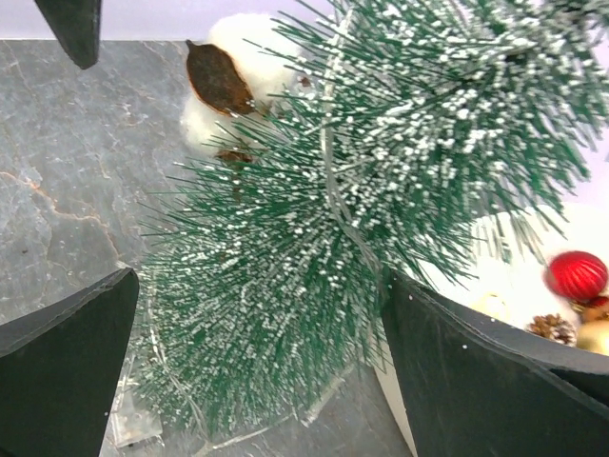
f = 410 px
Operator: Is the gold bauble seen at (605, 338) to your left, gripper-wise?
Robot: No
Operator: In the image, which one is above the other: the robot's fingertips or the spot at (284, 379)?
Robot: The robot's fingertips appear above the spot at (284, 379) in the image.
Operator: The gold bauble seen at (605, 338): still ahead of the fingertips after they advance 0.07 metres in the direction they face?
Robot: Yes
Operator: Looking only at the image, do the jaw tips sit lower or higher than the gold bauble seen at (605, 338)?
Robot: The jaw tips are higher in the image.
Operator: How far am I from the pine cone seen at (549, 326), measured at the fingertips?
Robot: Close to 16.1 inches.
